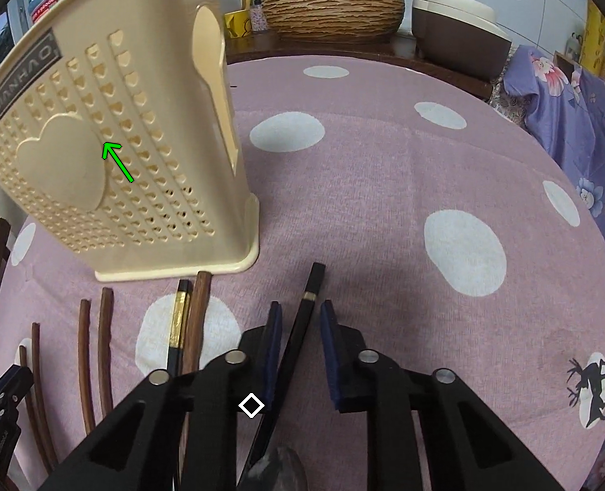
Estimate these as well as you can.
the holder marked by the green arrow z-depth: 63 mm.
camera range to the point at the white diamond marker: 63 mm.
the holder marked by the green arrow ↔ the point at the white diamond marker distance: 98 mm.
